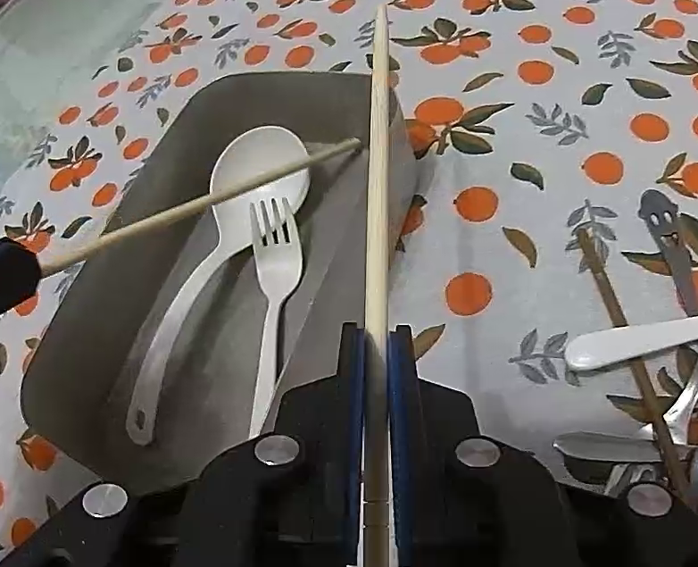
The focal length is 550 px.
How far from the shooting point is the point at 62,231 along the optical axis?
34.3cm

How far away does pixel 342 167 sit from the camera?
29.1 cm

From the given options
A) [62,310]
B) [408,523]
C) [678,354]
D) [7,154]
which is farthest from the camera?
[7,154]

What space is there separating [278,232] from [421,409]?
0.592 feet

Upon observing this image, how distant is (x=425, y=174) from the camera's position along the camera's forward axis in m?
0.279

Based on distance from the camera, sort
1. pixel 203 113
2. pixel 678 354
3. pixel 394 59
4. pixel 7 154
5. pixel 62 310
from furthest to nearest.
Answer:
1. pixel 7 154
2. pixel 394 59
3. pixel 203 113
4. pixel 62 310
5. pixel 678 354

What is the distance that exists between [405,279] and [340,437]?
0.168 meters

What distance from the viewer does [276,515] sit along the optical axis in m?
0.075

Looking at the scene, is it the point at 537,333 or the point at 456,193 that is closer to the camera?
the point at 537,333

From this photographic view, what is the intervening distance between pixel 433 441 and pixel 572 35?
31.0 cm

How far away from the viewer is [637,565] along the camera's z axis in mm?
58

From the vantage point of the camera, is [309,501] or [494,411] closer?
[309,501]

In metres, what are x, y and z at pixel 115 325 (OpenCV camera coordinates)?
(-0.117, 0.024, 0.260)

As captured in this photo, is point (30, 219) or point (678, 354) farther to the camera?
point (30, 219)

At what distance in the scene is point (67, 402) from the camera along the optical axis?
23.4cm

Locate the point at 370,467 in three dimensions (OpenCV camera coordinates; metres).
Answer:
(0.004, 0.038, 0.110)

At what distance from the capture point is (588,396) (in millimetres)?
201

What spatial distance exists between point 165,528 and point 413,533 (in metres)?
0.036

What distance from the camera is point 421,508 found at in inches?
3.00

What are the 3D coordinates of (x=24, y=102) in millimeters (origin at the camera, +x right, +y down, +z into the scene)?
(-346, -178, 485)

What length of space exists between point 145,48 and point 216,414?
354mm

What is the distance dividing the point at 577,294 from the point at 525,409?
0.056 metres

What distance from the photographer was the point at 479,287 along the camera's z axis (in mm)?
239
